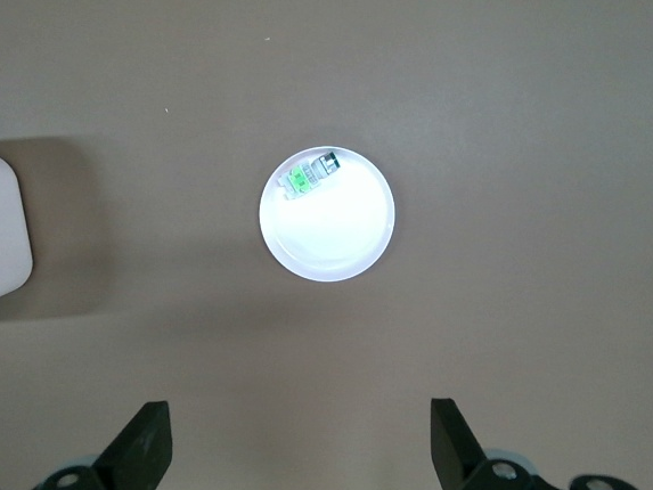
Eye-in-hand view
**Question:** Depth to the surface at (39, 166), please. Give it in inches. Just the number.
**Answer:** 24.4

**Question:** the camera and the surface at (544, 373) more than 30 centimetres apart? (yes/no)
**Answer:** Yes

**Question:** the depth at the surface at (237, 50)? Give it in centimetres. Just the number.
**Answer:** 59.0

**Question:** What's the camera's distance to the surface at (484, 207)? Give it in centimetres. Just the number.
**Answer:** 61.3

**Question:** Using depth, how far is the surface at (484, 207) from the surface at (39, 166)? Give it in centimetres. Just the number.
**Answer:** 62.8

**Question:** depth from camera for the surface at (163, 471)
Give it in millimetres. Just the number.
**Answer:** 141

